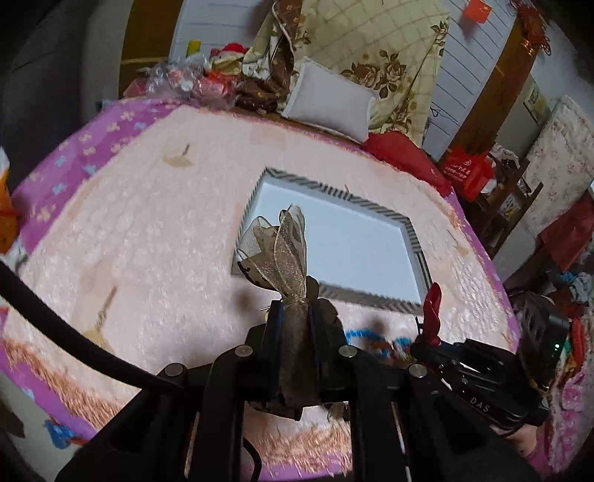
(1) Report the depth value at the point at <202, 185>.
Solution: 376 mm
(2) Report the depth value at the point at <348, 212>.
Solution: 452 mm
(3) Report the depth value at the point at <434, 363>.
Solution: 166 mm
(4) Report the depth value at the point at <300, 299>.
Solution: 119 mm
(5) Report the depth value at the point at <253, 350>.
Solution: 78 mm
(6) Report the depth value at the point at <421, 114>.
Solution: 899 mm
